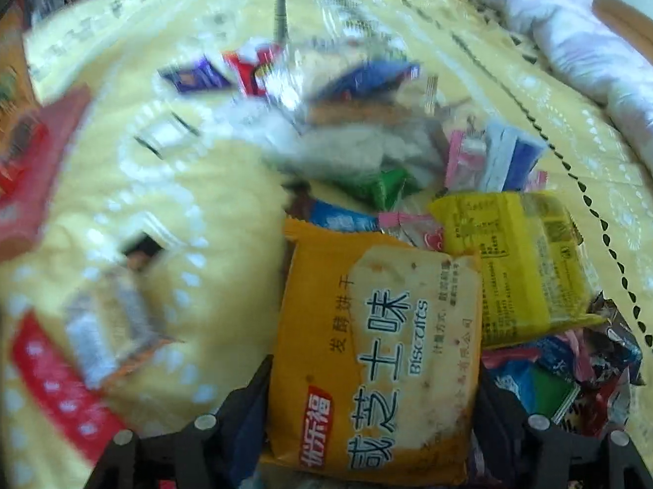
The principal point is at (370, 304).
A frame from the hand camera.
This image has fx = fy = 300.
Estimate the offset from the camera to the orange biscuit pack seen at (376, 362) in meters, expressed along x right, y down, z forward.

(0.003, 0.023, 0.092)

